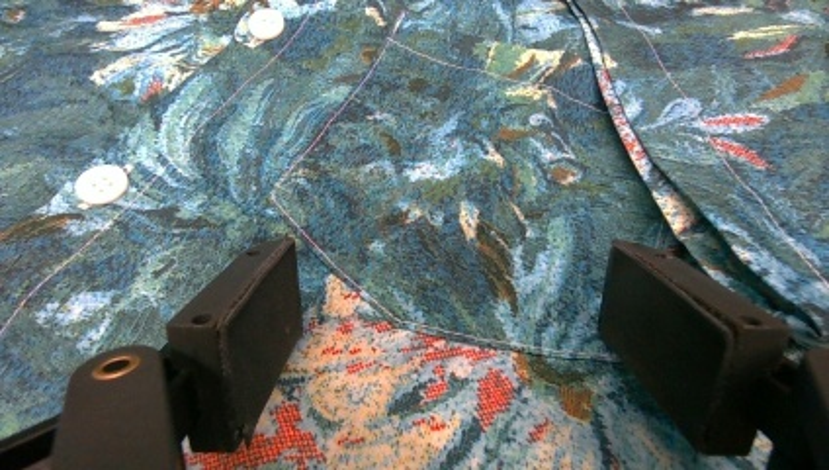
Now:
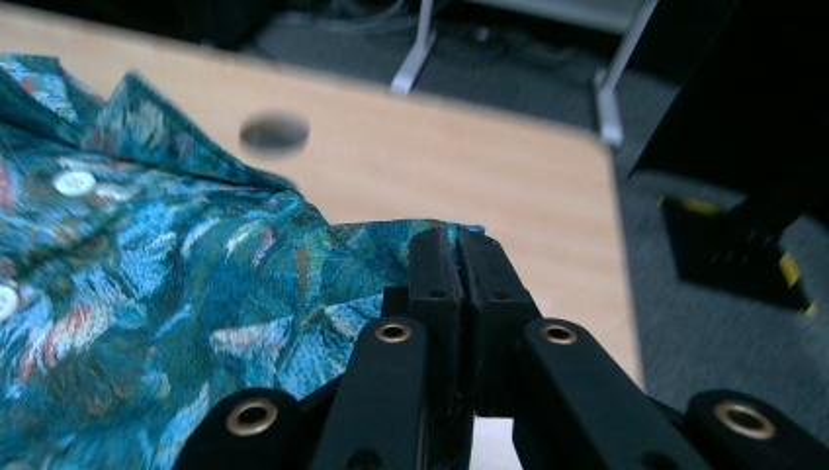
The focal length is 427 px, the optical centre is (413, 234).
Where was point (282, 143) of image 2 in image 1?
out of view
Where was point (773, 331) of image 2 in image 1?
out of view
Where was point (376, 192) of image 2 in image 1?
out of view
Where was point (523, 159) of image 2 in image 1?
out of view
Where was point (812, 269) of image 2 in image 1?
out of view
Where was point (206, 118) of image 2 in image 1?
out of view
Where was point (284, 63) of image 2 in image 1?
out of view
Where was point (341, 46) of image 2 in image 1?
out of view
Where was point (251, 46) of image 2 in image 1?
out of view
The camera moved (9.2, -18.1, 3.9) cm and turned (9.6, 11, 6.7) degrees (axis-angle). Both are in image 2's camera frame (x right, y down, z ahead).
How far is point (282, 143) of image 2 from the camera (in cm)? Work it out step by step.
Match in image 1: out of view, so can't triangulate
Depth by eye ≈ 30.2 cm
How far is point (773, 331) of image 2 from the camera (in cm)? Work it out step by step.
Match in image 1: out of view, so can't triangulate
Depth by eye ≈ 97.1 cm
